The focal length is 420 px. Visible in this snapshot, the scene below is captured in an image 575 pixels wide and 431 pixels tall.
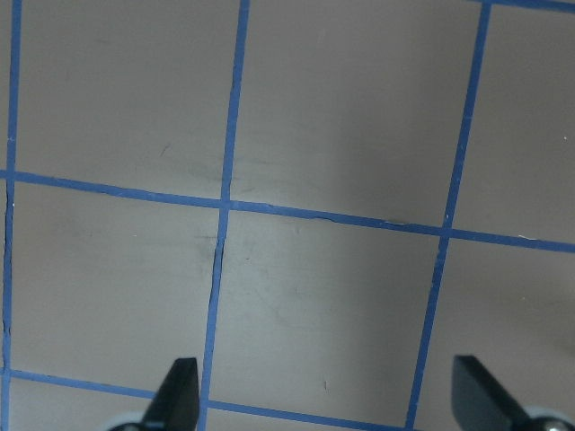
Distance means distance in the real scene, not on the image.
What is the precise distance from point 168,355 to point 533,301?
414 millimetres

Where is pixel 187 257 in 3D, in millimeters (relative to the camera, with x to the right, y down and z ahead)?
(-117, 48, 465)

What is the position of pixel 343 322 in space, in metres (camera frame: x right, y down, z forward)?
(0.059, 0.122, 0.468)

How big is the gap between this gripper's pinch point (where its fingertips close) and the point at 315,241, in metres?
0.297

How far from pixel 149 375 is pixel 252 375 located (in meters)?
0.121

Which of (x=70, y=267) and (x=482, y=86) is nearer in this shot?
(x=482, y=86)

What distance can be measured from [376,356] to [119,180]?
0.349m

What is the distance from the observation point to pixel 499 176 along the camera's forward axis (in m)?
0.436

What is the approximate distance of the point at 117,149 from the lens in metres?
0.451

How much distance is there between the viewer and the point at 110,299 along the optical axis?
477 millimetres

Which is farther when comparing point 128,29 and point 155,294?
point 155,294

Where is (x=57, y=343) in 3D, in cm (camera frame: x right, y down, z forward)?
(-27.5, 15.2, 48.8)

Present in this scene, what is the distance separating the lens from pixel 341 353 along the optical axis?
473 millimetres

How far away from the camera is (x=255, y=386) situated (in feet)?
1.588

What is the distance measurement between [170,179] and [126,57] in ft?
0.443

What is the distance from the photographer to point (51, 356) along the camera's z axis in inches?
19.33

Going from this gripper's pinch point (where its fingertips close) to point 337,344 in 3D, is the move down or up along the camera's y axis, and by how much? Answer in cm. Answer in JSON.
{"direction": "down", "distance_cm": 8.9}

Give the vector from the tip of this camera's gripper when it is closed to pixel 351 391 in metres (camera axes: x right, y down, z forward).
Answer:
(0.058, 0.145, 0.319)

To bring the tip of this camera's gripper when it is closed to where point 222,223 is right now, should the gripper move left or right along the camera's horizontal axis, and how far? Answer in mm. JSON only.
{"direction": "left", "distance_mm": 88}

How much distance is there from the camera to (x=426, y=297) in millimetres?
459

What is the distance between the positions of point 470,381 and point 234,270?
1.166 ft

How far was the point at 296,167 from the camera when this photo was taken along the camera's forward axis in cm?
44.5

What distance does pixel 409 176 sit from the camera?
0.440 m

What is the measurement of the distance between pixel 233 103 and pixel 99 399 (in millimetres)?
383

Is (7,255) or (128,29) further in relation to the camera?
(7,255)
